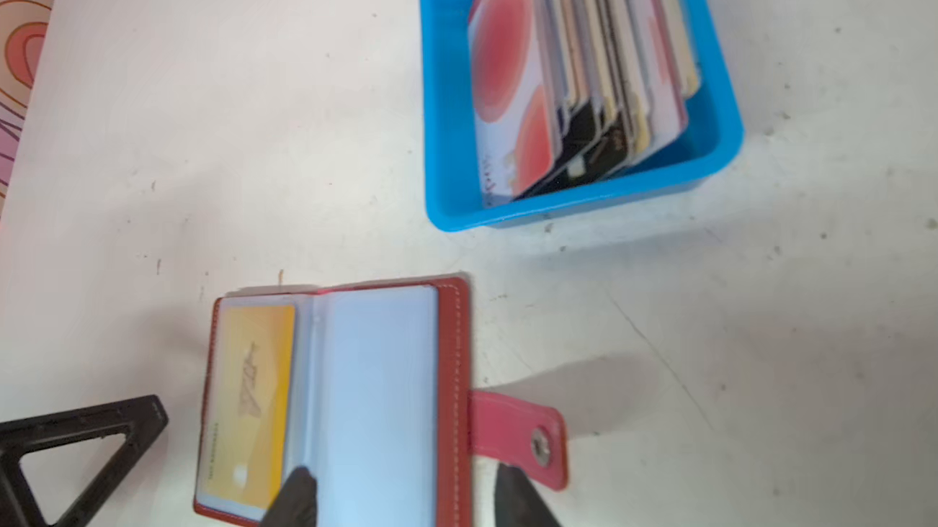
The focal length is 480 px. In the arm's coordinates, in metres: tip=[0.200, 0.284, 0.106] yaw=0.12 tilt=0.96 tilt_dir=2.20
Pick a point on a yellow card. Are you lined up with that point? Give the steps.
Yellow card: at (256, 377)
Going straight down, the gripper lands at: (542, 449)
Gap right in the image ≈ -0.137 m
Gap up in the image ≈ 0.025 m
Image right, in the arm's axes = (cos(yaw), sin(yaw)) = (cos(0.12), sin(0.12)) = (0.993, 0.120)
Image up, in the arm's axes = (-sin(yaw), cos(yaw)) = (-0.120, 0.993)
Move = gap right · image right + gap up · image up = -0.137 · (0.993, 0.120) + 0.025 · (-0.120, 0.993) = (-0.139, 0.008) m
New position = tip + move = (0.200, 0.284) + (-0.139, 0.008) = (0.061, 0.292) m
Distance to move = √((-0.139)² + 0.008²) = 0.139 m
Lined up (within 0.02 m)? 0.139 ≥ 0.02, so no
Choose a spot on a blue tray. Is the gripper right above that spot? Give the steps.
Blue tray: at (448, 117)
Going straight down, the gripper lands at: (542, 449)
Gap right in the image ≈ -0.017 m
Gap up in the image ≈ 0.112 m
Image right, in the arm's axes = (cos(yaw), sin(yaw)) = (cos(0.12), sin(0.12)) = (0.993, 0.120)
Image up, in the arm's axes = (-sin(yaw), cos(yaw)) = (-0.120, 0.993)
Move = gap right · image right + gap up · image up = -0.017 · (0.993, 0.120) + 0.112 · (-0.120, 0.993) = (-0.030, 0.109) m
New position = tip + move = (0.200, 0.284) + (-0.030, 0.109) = (0.170, 0.393) m
Distance to move = √((-0.030)² + 0.109²) = 0.113 m
Lined up (within 0.02 m)? 0.113 ≥ 0.02, so no
